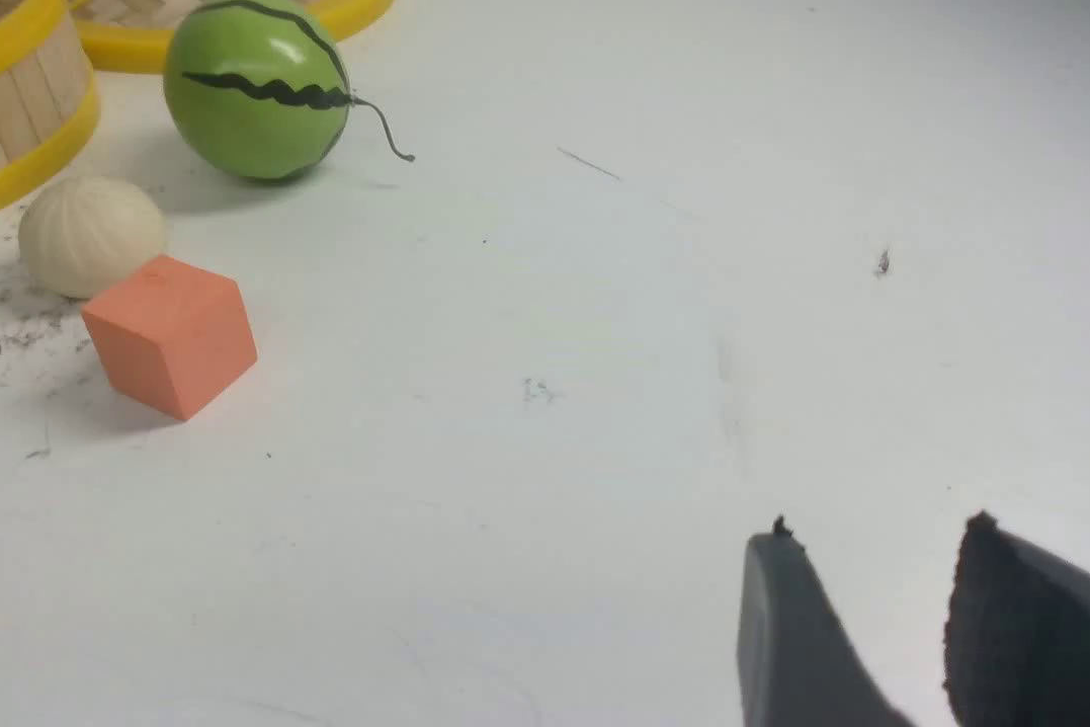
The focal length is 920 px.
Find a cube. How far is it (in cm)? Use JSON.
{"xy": [167, 325], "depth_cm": 28.3}
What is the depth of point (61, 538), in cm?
26.8
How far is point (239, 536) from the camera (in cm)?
26.6
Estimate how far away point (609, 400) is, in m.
0.30
